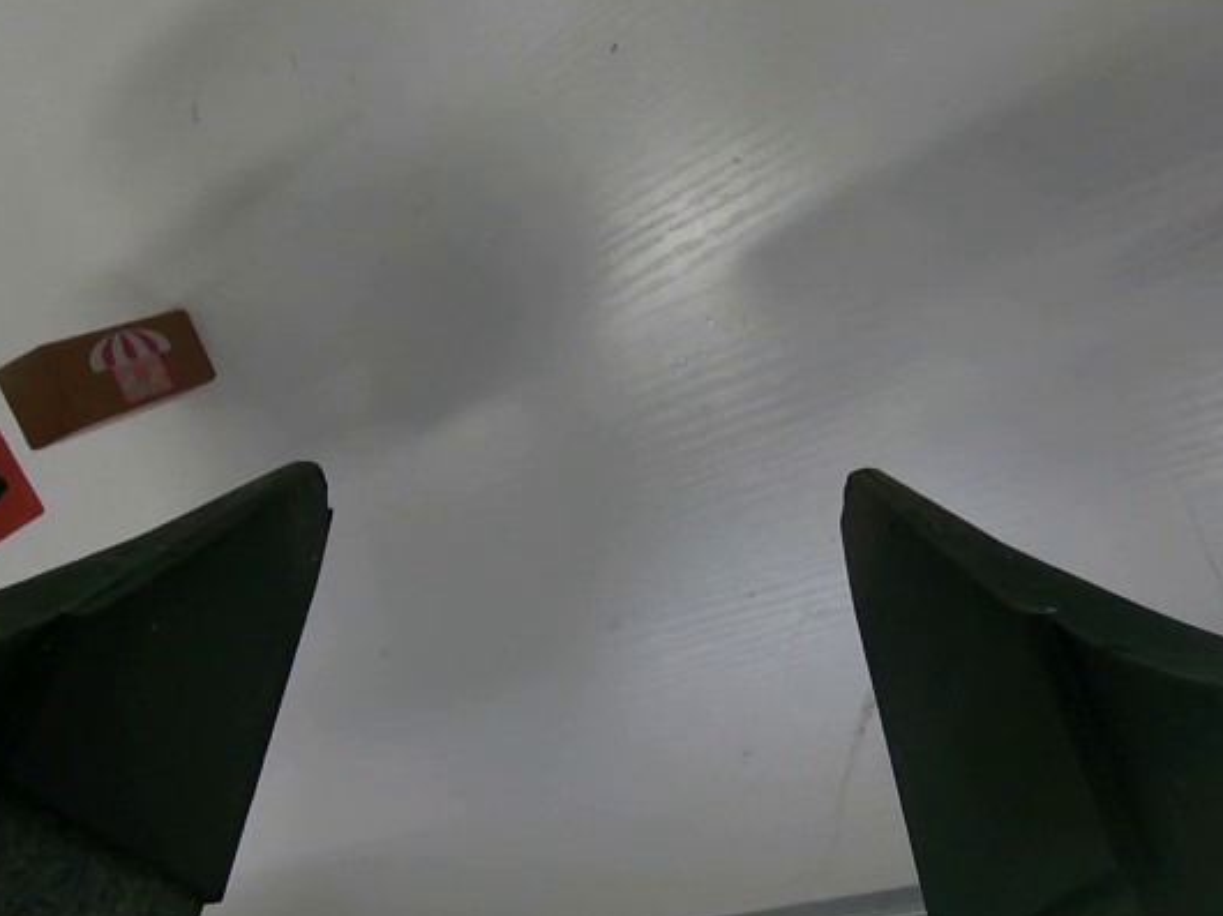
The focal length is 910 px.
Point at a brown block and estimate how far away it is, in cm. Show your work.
Location: (70, 386)
Edges: (88, 332), (120, 414)
Size in the image = sqrt((120 - 88)^2 + (414 - 332)^2) = 88 px
Real size: about 2.9 cm
Distance = focal length * real size / size in the image = 910 * 2.9 / 88 = 30.0 cm
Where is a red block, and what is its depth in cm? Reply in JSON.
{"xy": [19, 504], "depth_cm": 25.8}
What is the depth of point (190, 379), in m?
0.332
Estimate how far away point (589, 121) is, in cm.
26.4
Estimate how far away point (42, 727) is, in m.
0.077
